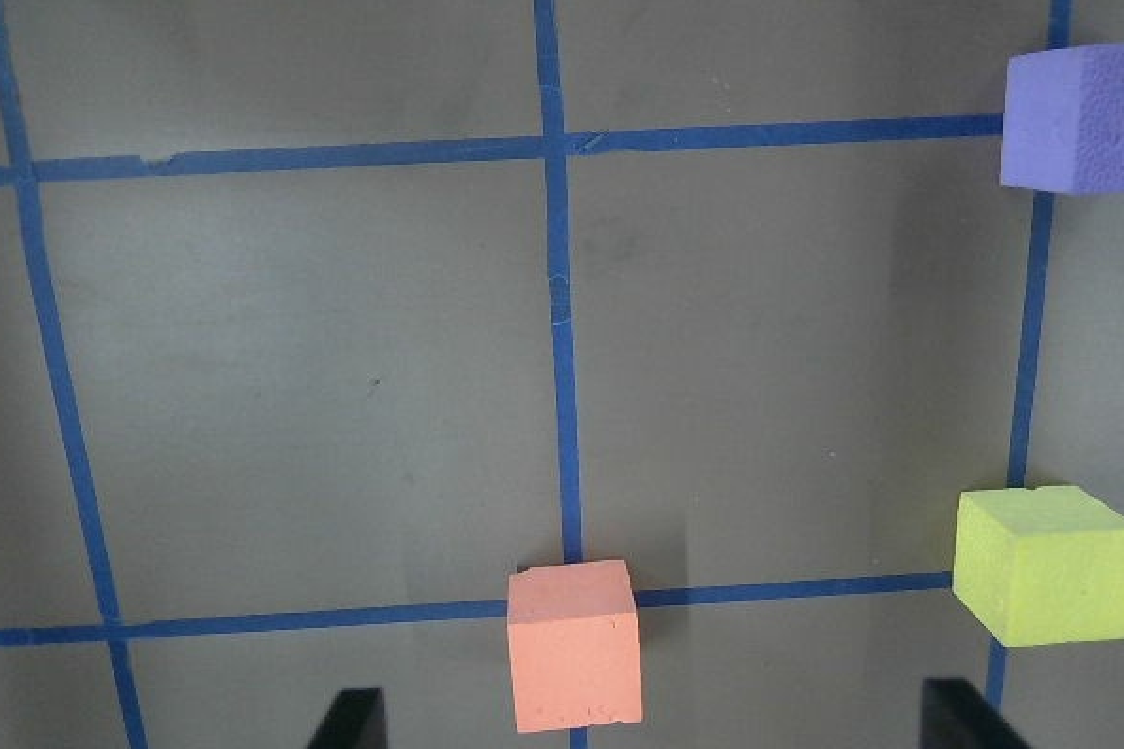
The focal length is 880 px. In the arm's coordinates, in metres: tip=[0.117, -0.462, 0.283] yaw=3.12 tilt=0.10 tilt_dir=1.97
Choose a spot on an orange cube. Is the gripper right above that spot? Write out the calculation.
Orange cube: at (572, 613)
Going straight down, the gripper lands at: (583, 384)
Error right in the picture: about -0.009 m
Error up in the picture: about -0.099 m
Picture right, in the arm's axes = (cos(yaw), sin(yaw)) = (cos(3.12), sin(3.12)) = (-1.000, 0.022)
Picture up, in the arm's axes = (-sin(yaw), cos(yaw)) = (-0.022, -1.000)
Move = error right * picture right + error up * picture up = -0.009 * (-1.000, 0.022) + (-0.099) * (-0.022, -1.000) = (0.011, 0.099) m
Target = tip + move = (0.117, -0.462) + (0.011, 0.099) = (0.128, -0.363) m
Length of the move = sqrt(0.011^2 + 0.099^2) = 0.100 m
Lined up (within 0.02 m)? 0.100 >= 0.02, so no
